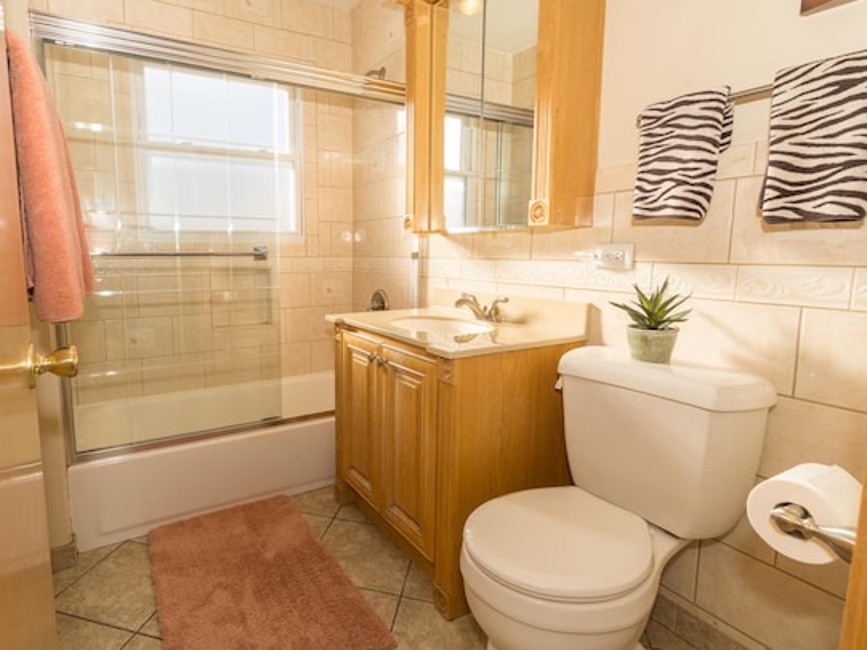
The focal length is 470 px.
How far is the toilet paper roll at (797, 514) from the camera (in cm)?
68.7
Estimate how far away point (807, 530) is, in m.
0.565
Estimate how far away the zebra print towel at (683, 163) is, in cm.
117.7
